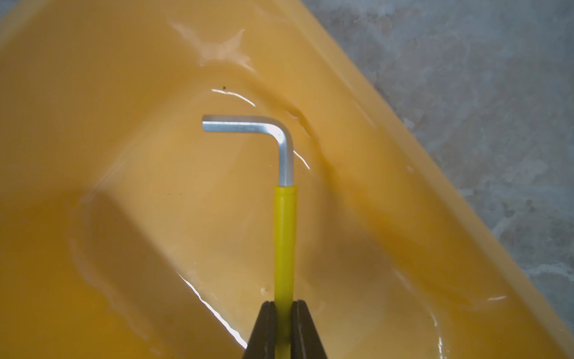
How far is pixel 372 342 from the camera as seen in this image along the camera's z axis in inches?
4.99

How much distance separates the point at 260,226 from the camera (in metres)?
0.127

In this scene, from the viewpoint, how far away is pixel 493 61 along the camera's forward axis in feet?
0.462

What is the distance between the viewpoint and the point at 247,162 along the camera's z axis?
12.4 centimetres

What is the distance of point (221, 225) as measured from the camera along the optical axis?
12.6cm

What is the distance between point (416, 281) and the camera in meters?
0.130

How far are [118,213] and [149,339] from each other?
7.4 centimetres

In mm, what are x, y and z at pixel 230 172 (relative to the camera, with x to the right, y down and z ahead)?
(-34, -3, 125)

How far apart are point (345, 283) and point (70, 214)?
16.2 centimetres

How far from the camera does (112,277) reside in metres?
0.123

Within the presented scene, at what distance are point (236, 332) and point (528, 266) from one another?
0.192 metres

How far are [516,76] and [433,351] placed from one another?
0.564 ft

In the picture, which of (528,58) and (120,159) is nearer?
(120,159)

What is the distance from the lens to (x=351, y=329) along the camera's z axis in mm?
126

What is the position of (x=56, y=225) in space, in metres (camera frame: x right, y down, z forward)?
(-0.124, 0.023, 0.110)

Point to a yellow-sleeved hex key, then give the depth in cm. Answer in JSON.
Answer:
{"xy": [285, 232], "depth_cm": 8.3}
